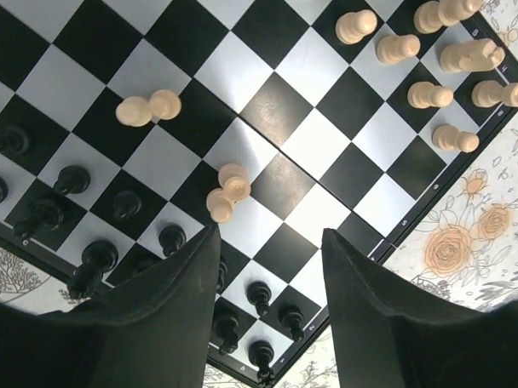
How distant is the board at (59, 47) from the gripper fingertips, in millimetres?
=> 145 millimetres
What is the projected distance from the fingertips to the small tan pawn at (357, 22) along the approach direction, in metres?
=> 0.101 metres
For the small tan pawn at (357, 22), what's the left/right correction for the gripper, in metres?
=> Right by 0.042 metres
